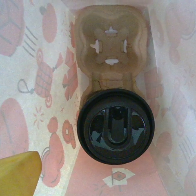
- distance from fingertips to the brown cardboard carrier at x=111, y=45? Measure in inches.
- Approximately 8.7 in.
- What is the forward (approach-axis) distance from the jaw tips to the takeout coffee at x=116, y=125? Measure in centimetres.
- 7.1 cm more.
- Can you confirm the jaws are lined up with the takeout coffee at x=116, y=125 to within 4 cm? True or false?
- true
